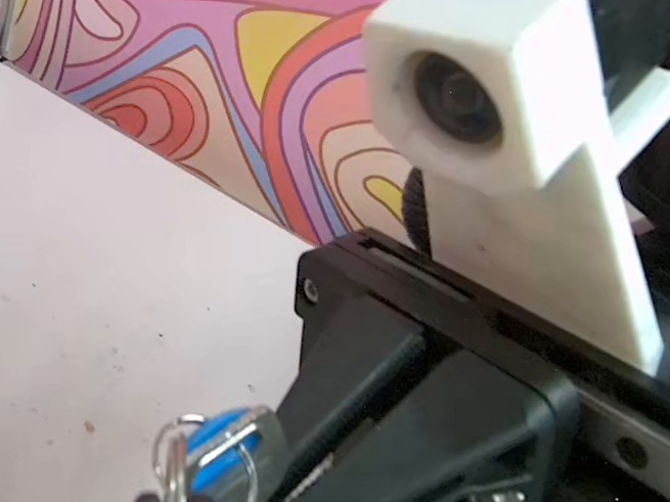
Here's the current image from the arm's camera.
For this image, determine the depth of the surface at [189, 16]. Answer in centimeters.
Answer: 70.0 cm from the camera.
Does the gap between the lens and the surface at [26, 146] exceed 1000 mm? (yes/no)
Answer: No
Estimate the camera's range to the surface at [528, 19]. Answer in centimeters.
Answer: 11.0 cm or so.
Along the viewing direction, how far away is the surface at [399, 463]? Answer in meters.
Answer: The depth is 0.142 m.
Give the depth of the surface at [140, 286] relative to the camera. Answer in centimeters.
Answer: The depth is 52.1 cm.
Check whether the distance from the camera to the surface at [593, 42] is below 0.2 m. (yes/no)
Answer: Yes
